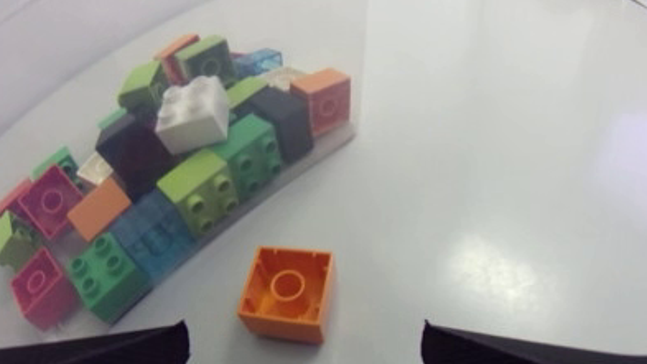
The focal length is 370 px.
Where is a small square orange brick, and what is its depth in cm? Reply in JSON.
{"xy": [285, 292], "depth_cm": 14.7}
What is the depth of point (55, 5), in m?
0.070
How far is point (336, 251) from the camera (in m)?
0.173
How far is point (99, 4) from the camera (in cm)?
7.9
